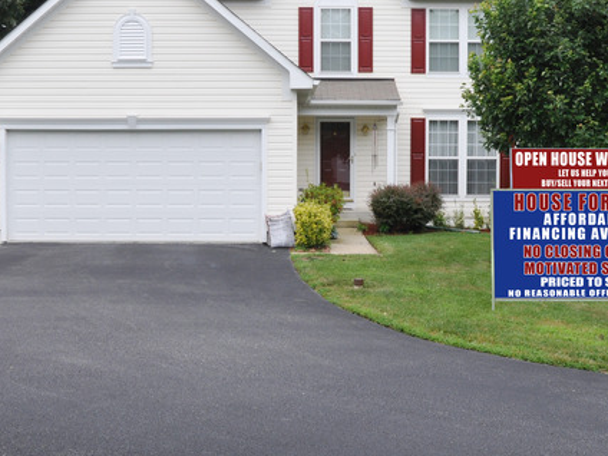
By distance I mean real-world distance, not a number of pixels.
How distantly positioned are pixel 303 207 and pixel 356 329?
718 cm

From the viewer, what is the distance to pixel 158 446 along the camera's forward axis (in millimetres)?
5365

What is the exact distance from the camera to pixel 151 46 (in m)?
17.1

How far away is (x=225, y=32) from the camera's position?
17.2 meters

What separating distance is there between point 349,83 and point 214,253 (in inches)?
294

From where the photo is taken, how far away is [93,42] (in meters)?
17.0

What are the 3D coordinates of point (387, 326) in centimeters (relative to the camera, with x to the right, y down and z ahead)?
(93, 110, 968)

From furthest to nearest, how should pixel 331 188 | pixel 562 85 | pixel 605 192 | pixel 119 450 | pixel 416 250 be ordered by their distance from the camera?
pixel 331 188 → pixel 416 250 → pixel 562 85 → pixel 605 192 → pixel 119 450

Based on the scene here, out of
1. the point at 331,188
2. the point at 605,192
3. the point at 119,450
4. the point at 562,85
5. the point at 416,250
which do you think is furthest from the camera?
the point at 331,188

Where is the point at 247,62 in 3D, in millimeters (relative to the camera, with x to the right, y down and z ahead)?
(-1159, -3383, 17247)

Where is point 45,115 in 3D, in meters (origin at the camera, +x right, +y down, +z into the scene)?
(-5.27, -2.29, 16.91)

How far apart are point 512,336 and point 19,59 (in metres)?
11.9

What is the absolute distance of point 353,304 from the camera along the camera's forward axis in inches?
427

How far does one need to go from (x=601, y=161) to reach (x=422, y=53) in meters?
10.9

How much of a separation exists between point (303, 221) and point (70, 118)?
206 inches

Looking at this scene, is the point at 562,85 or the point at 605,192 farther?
the point at 562,85

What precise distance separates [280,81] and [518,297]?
836cm

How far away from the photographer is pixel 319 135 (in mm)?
21439

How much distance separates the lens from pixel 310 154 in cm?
2145

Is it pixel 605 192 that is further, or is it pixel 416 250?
pixel 416 250

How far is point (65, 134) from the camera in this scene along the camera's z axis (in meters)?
17.0

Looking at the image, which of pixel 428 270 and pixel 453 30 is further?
pixel 453 30

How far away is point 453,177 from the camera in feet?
71.9
